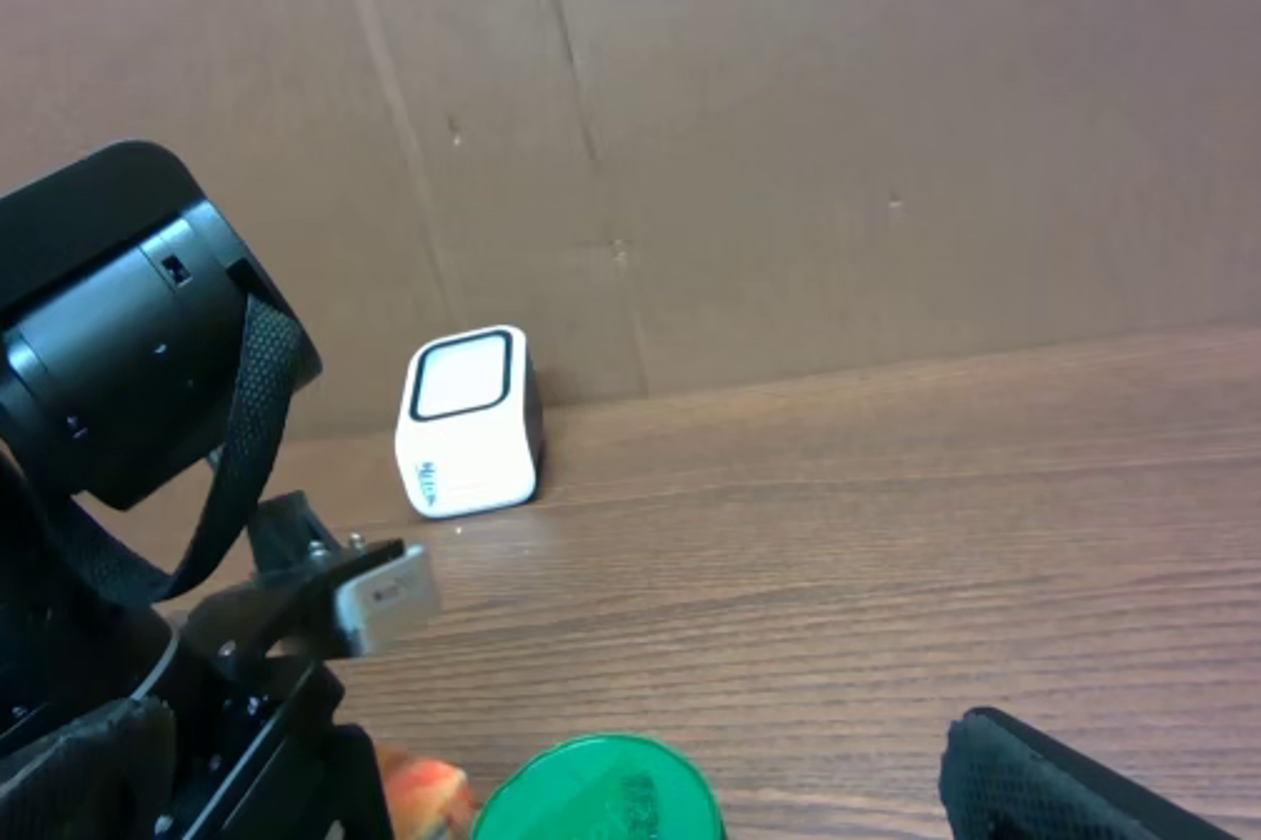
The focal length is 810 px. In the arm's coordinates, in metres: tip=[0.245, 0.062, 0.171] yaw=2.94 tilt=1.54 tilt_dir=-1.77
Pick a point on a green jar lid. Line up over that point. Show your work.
Green jar lid: pixel (599, 826)
Spot straight below the gripper: below the image
Gap right in the image ≈ -0.016 m
Gap up in the image ≈ 0.070 m
Image right, in the arm's axes = (cos(yaw), sin(yaw)) = (cos(2.94), sin(2.94)) = (-0.980, 0.200)
Image up, in the arm's axes = (-sin(yaw), cos(yaw)) = (-0.200, -0.980)
Move = gap right × image right + gap up × image up = -0.016 × (-0.980, 0.200) + 0.070 × (-0.200, -0.980) = (0.002, -0.072) m
Target = tip + move = (0.245, 0.062) + (0.002, -0.072) = (0.247, -0.010) m
Distance to move = √(0.002² + (-0.072)²) = 0.072 m
Lined up already (within 0.02 m)? 0.072 ≥ 0.02, so no
